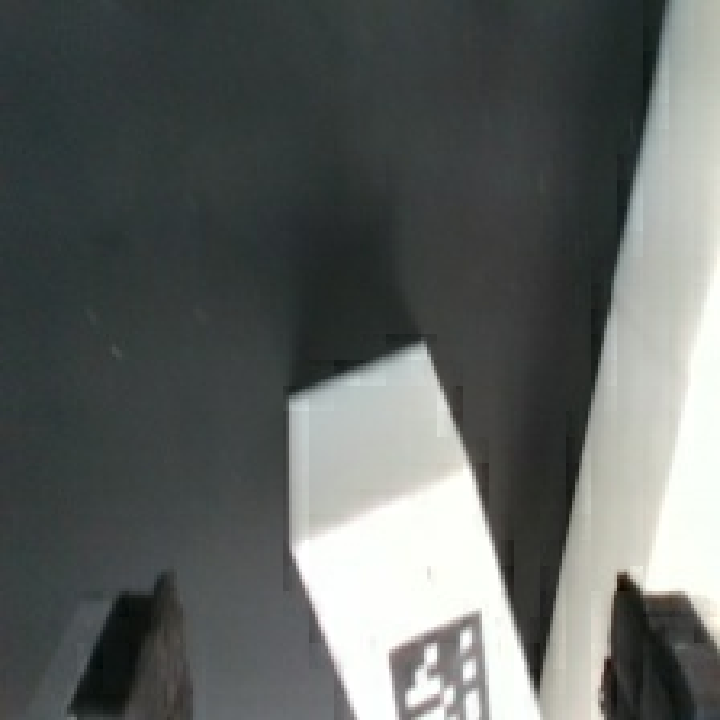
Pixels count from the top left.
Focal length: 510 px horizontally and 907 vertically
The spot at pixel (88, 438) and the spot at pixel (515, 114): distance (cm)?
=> 11.0 cm
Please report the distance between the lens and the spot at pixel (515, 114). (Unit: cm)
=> 11.8 cm
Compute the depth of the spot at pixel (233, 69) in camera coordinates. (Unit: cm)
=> 10.8 cm
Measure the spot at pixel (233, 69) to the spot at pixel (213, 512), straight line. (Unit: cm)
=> 6.3 cm
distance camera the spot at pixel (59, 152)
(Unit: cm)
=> 10.7 cm
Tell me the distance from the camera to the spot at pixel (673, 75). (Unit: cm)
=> 11.8 cm
